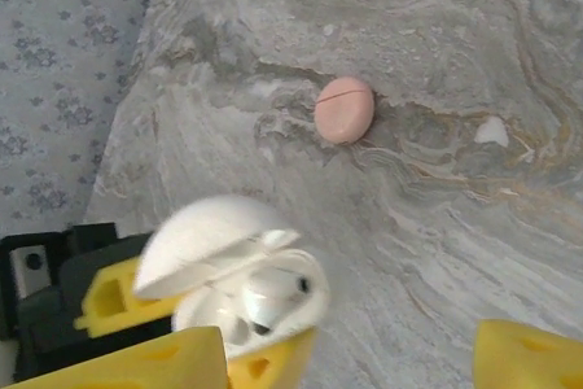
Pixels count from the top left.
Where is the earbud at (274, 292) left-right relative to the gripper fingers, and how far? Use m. 0.018 m to the left or so.
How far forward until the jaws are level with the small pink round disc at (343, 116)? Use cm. Around 26.5 cm to go.
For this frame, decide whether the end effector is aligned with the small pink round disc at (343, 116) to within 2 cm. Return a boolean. false
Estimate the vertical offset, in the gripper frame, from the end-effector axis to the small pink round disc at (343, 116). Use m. Move 0.055 m down.
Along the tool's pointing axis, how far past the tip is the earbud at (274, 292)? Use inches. Looks like 1.2 in.
